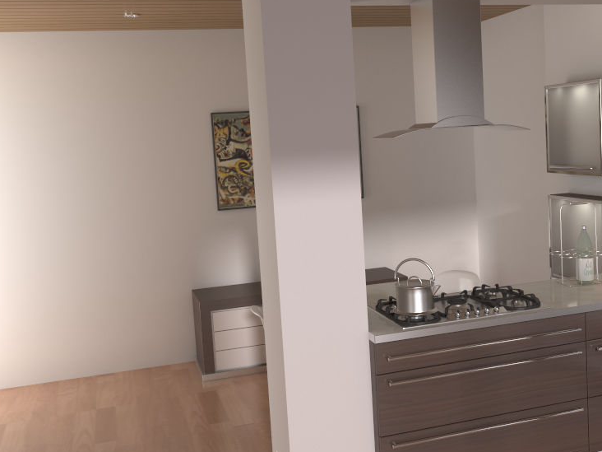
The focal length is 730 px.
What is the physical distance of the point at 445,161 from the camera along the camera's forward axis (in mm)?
6530

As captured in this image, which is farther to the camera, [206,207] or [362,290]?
[206,207]

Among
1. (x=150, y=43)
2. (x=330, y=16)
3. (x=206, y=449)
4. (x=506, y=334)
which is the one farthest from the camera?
(x=150, y=43)

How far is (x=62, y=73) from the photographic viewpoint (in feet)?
18.5

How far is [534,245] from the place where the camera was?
228 inches

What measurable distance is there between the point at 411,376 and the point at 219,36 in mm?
3600

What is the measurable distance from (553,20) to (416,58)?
1989 millimetres

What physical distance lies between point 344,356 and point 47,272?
328 cm

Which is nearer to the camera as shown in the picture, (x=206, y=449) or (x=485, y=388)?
(x=485, y=388)

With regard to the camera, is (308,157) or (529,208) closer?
(308,157)

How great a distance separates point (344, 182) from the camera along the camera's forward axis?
10.6 ft

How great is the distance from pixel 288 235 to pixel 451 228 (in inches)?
147

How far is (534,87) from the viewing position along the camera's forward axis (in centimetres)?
555

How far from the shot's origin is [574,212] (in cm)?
473

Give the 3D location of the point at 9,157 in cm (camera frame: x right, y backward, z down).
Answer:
(-220, -560, -52)

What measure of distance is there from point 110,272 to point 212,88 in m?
1.68

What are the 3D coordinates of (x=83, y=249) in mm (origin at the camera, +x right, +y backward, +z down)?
(-1703, -5812, 178)

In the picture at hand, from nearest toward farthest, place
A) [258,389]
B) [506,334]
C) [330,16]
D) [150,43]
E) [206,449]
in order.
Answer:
1. [330,16]
2. [506,334]
3. [206,449]
4. [258,389]
5. [150,43]

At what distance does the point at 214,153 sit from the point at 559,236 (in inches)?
109

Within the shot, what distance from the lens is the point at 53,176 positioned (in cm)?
570

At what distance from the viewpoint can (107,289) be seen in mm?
5891

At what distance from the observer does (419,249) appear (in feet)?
21.5

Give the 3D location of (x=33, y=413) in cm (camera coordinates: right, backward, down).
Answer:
(-185, -519, 130)
